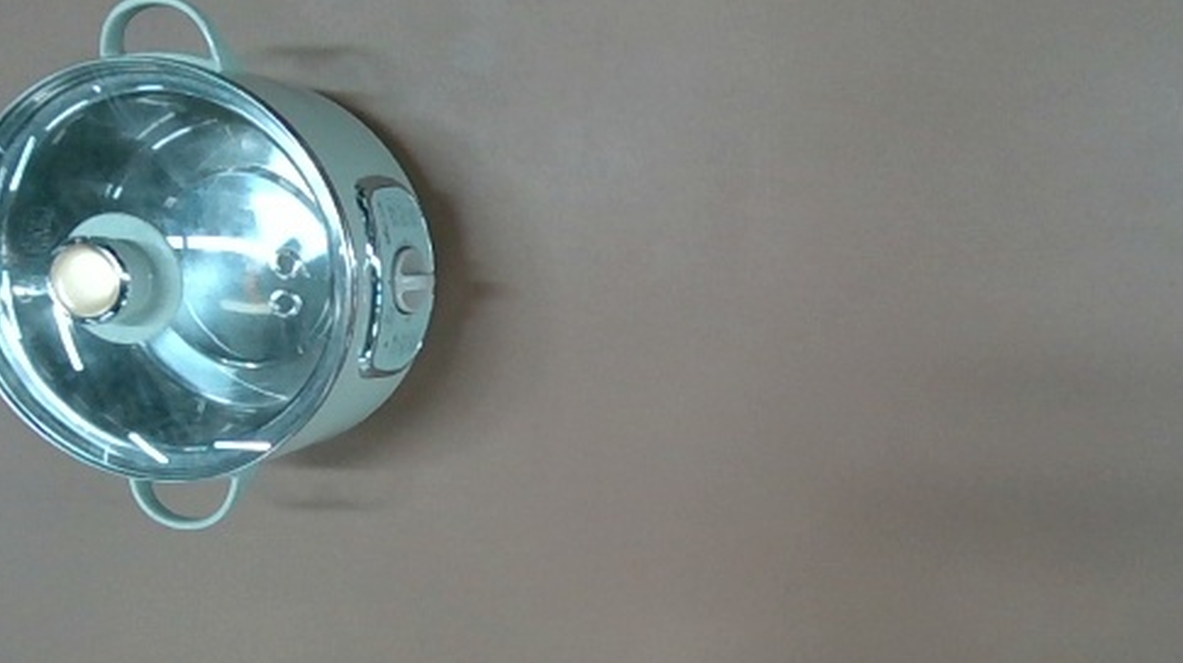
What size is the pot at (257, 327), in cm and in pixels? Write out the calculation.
Physical span ≈ 26.6 cm
Edges: (28, 422), (343, 107)
Span in pixels = √((343 - 28)² + (422 - 107)²) = 445 px
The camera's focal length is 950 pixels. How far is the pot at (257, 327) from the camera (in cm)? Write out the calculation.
Distance from the camera = focal length × physical span / span in pixels = 950 × 26.6 / 445 = 56.8 cm
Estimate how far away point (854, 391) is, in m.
0.650
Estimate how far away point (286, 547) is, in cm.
70.2
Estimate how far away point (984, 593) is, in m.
0.666
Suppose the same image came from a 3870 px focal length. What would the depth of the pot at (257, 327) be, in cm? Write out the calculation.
Distance from the camera = focal length × physical span / span in pixels = 3870 × 26.6 / 445 = 231.3 cm
